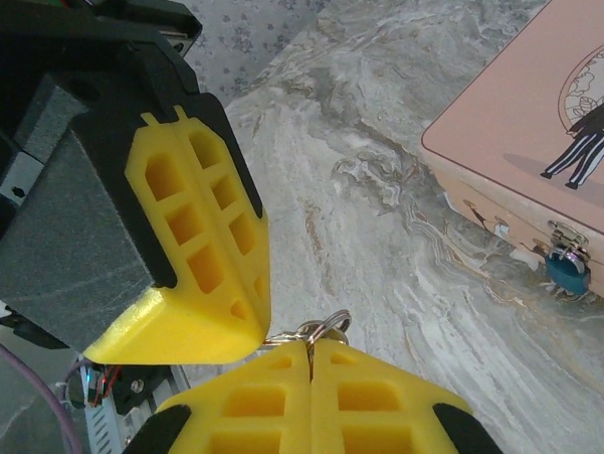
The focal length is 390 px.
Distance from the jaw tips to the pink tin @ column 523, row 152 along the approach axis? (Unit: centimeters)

Approximately 16.9 centimeters.

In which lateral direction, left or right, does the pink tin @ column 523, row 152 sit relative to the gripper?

Right.

